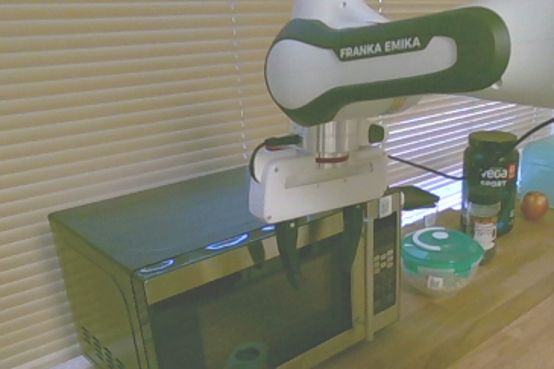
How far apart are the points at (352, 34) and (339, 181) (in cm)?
25.8
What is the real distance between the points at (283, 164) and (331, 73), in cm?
17.4
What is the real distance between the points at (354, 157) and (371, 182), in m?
0.053
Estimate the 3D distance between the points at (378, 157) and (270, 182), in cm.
16.5
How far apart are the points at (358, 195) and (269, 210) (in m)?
0.139
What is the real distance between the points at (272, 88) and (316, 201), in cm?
18.6
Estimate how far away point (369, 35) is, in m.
0.506
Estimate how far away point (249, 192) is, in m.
0.706
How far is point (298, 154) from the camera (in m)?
0.705
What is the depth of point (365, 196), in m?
0.796
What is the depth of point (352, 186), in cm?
77.5
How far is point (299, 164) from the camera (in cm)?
70.5
